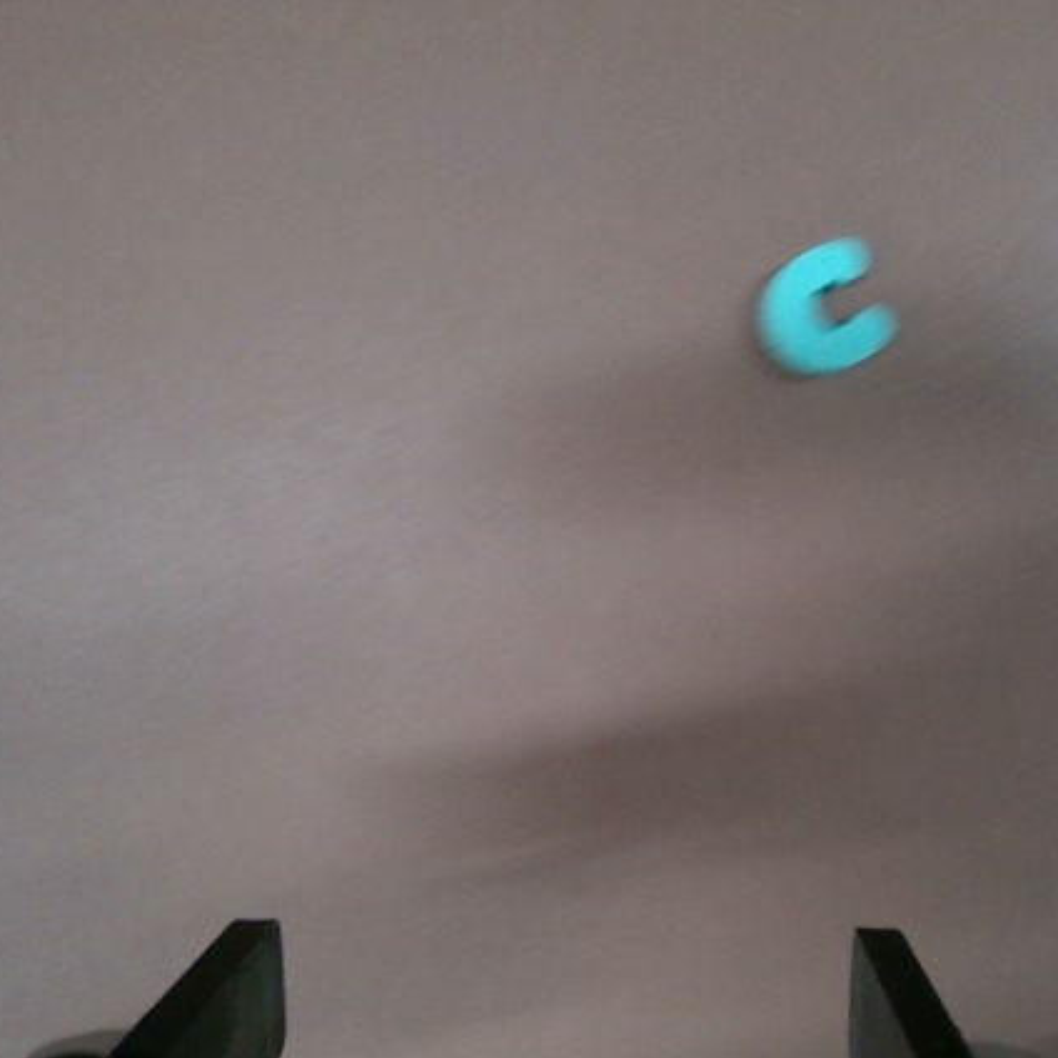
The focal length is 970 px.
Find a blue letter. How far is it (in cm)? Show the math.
Location: (812, 343)
Edge pixels: (800, 255), (844, 369)
Apparent size = √((844 - 800)² + (369 - 255)²) = 122 px
True size ≈ 2.5 cm
Distance from the camera = focal length · true size / apparent size = 970 · 2.5 / 122 = 19.9 cm
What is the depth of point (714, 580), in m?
0.213
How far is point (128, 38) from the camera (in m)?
0.199
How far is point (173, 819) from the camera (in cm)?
22.4
